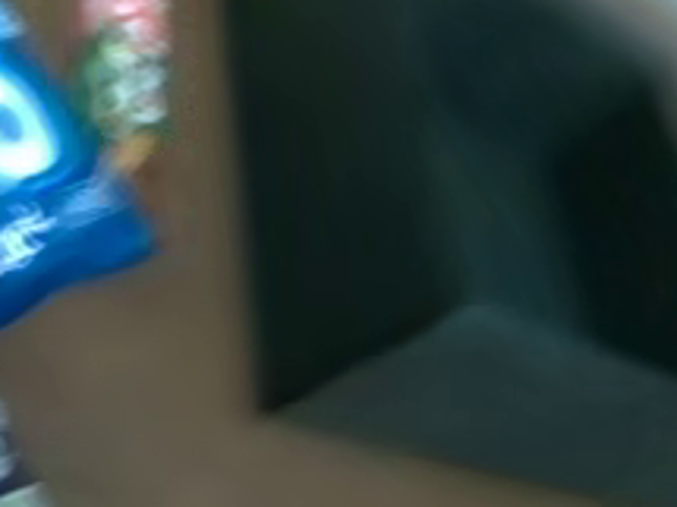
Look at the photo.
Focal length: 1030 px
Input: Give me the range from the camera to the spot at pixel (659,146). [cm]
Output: 46 cm
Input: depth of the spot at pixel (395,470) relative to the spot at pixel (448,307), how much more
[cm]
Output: 7 cm
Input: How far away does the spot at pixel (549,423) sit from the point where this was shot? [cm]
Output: 33 cm
